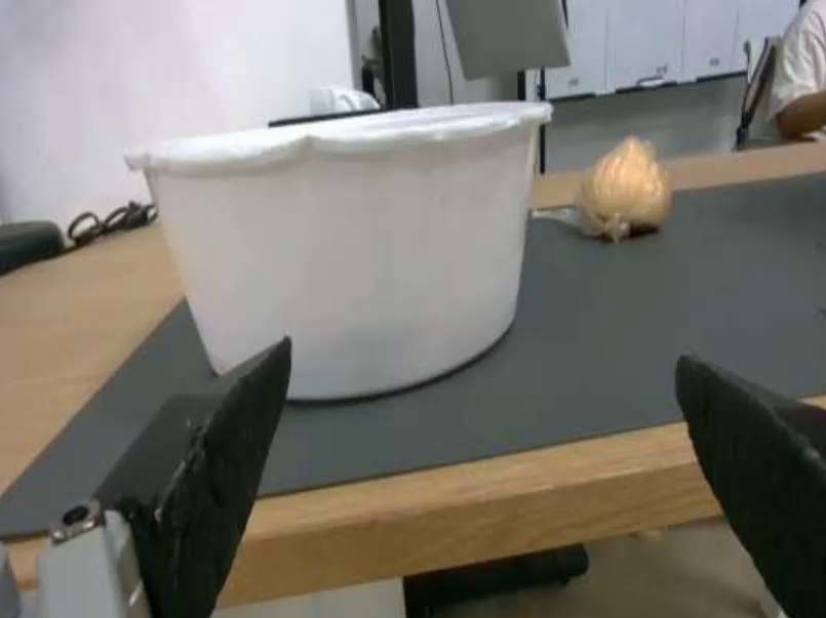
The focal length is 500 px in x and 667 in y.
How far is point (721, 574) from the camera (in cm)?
119.4
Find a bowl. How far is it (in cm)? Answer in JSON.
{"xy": [352, 245], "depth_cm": 20.8}
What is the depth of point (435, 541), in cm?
19.9
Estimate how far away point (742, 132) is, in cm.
206.3
